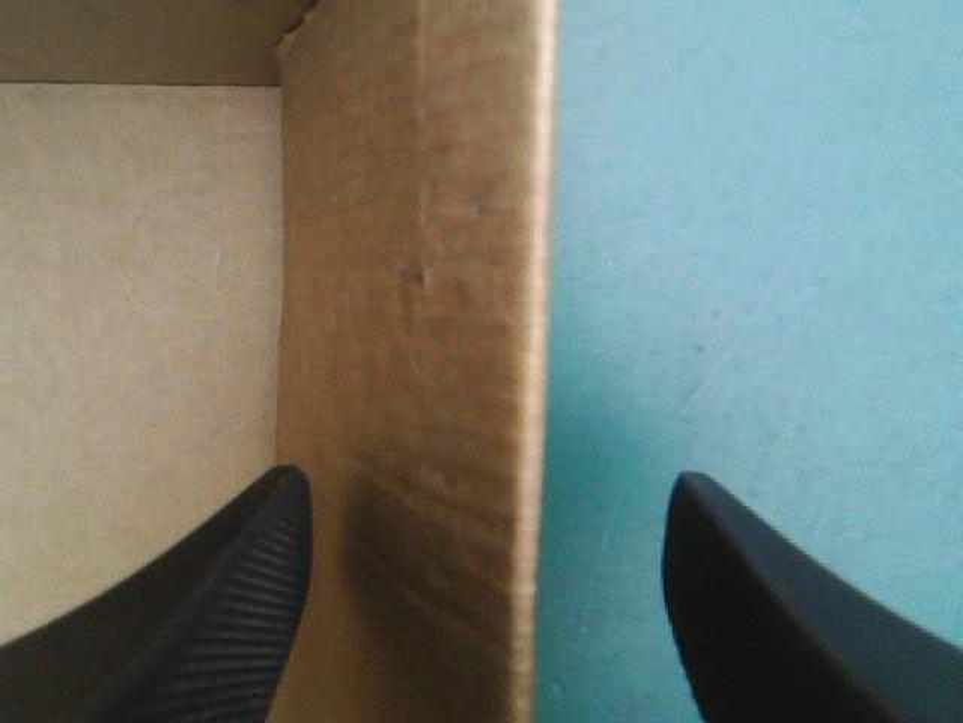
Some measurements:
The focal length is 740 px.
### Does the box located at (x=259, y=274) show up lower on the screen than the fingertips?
No.

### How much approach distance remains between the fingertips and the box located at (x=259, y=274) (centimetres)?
Approx. 7.3 cm.

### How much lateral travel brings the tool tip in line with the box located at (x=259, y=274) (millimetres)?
I'd say 56 mm left.

